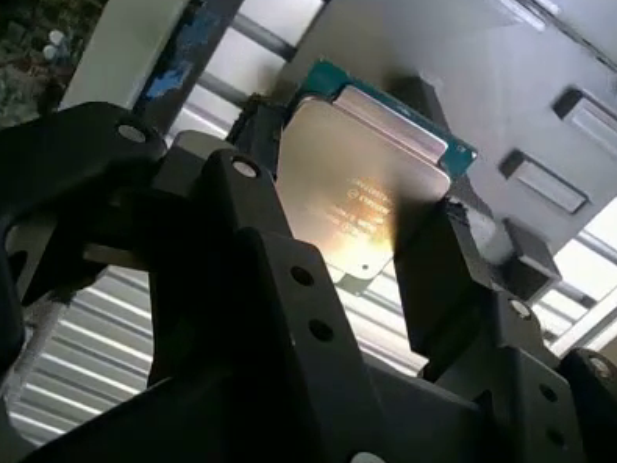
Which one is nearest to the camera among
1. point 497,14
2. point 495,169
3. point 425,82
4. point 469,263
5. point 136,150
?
point 136,150

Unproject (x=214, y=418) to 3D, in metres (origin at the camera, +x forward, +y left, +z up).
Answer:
(0.072, 0.011, -0.021)

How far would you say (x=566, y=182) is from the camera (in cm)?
37.5

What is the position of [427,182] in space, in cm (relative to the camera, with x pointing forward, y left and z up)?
(14.4, -2.8, 1.2)

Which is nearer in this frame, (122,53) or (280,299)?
(280,299)

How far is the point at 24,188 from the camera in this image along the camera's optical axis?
8.3 cm

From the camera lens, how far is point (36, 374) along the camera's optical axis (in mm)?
487

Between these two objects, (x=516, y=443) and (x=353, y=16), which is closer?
(x=516, y=443)

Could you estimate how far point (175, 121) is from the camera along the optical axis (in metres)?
0.366

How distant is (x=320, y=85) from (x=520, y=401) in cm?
7.7

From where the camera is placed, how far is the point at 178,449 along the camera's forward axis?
0.067m

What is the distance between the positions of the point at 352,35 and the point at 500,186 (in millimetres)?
134

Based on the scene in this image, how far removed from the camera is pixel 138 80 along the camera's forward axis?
172 mm

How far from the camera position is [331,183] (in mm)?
144

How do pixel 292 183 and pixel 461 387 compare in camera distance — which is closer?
pixel 461 387

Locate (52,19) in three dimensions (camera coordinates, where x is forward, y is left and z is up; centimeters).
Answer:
(31.2, 13.0, 10.8)

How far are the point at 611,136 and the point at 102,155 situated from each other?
329 mm

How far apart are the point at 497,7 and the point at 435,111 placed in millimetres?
69

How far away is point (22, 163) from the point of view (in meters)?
0.087

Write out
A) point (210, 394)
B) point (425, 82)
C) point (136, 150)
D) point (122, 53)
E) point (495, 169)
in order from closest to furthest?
point (210, 394), point (136, 150), point (122, 53), point (425, 82), point (495, 169)

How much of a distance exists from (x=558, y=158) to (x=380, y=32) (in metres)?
0.136

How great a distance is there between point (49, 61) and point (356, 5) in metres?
0.164

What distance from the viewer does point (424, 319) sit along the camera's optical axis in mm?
135
